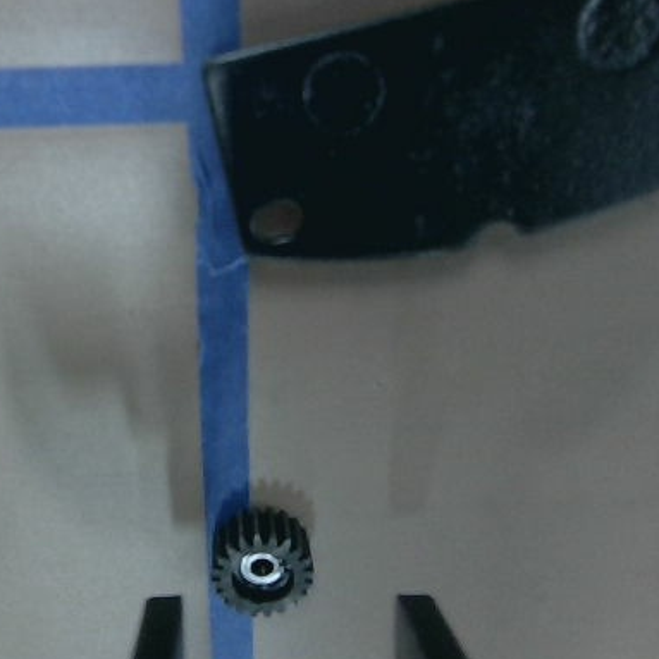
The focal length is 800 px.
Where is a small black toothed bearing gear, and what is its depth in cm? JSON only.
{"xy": [262, 572], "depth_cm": 17.1}
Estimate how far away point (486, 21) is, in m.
0.13
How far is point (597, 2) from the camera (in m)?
0.13
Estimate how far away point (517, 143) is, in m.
0.14
